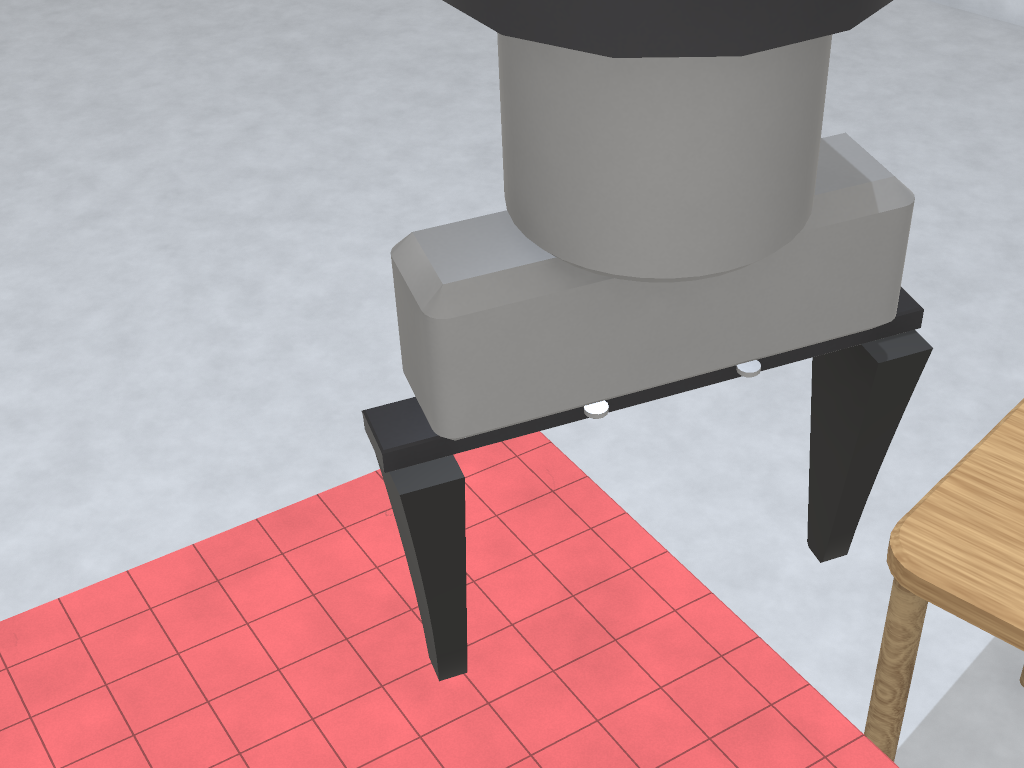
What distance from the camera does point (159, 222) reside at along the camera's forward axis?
94.82 inches

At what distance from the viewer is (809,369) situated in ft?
6.73

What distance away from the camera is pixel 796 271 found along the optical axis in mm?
286

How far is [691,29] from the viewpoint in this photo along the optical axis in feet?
0.70

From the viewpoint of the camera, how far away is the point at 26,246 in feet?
7.72

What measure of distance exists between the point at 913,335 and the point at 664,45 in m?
0.13

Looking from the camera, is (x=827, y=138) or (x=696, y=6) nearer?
(x=696, y=6)

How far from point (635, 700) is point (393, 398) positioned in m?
1.42

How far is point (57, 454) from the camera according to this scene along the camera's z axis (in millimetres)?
1924

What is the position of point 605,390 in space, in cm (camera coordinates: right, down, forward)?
(1.8, 0.1, 28.7)

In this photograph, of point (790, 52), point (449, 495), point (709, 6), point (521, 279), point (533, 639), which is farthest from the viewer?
point (533, 639)

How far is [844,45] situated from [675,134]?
111.92 inches

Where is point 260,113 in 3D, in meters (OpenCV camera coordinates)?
(-0.467, -0.503, 2.728)

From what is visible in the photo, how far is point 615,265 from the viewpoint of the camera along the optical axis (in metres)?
0.26

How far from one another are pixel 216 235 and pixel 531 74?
218.8 centimetres

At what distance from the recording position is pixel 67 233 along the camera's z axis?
7.823 ft

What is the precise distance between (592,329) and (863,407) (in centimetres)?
7.8

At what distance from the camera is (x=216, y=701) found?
616 mm

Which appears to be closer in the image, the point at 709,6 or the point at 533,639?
the point at 709,6

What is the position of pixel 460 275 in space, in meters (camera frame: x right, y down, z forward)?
(-0.009, -0.020, 0.265)

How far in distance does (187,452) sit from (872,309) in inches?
66.97

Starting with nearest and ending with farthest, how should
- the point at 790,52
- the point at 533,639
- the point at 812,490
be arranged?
the point at 790,52, the point at 812,490, the point at 533,639

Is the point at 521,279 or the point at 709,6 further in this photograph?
the point at 521,279
